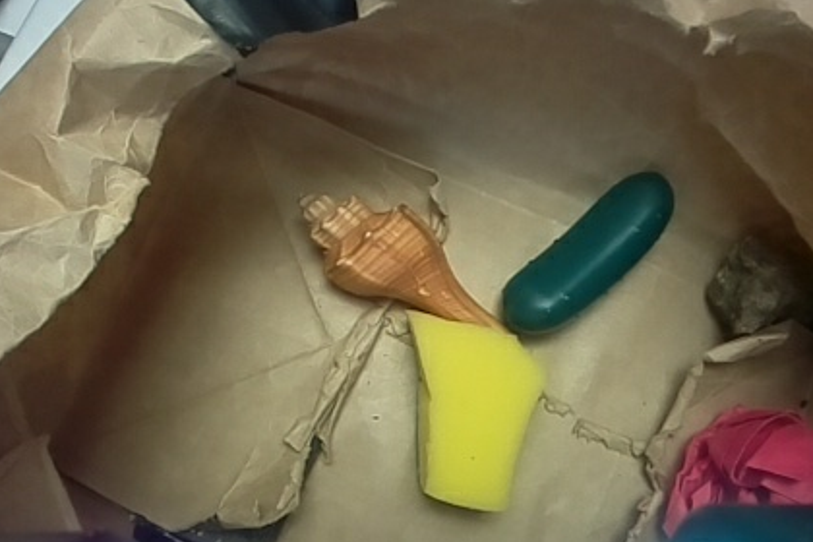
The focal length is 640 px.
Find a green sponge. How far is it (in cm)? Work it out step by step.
Position in the image: (477, 417)
Opposite edges: (473, 326), (487, 512)
Apparent size = √((487 − 473)² + (512 − 326)²) = 187 px
Actual size ≈ 5.6 cm
Depth = focal length × actual size / apparent size = 640 × 5.6 / 187 = 19.2 cm
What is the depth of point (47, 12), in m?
0.24
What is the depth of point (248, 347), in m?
0.22
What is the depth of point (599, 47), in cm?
18.2
